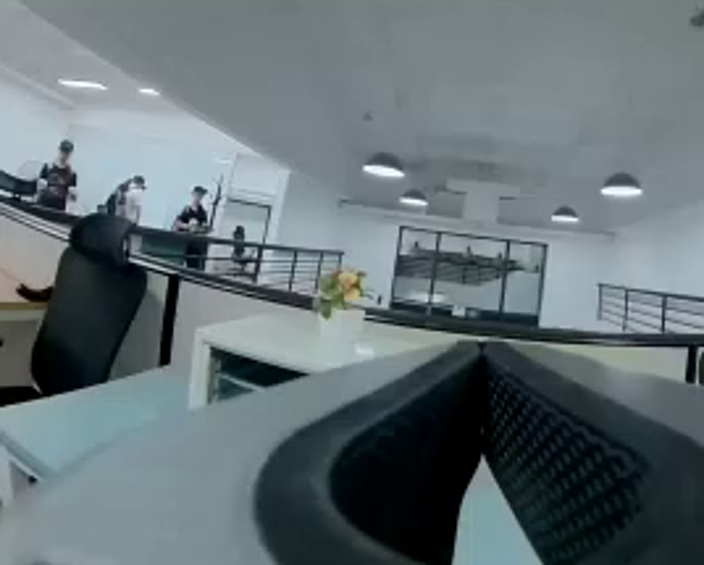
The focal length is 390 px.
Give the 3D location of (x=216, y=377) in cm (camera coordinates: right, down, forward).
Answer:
(-25.7, 18.4, 81.0)

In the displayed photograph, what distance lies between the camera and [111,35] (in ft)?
8.171

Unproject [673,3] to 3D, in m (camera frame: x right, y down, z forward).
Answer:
(2.513, -2.114, 1.909)

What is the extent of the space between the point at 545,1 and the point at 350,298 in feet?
10.620

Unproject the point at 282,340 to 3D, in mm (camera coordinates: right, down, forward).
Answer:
(-133, 111, 817)

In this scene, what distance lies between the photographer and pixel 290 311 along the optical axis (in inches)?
55.30

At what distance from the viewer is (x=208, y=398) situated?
0.796m

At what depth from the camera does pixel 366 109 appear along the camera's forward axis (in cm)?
516.5

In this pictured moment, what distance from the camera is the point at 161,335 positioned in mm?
1531

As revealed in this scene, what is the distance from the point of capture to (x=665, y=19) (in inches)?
82.92

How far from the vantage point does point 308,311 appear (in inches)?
55.01

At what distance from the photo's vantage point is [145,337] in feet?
5.011

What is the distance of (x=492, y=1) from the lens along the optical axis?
8.772ft

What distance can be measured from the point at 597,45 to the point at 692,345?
3.225 metres
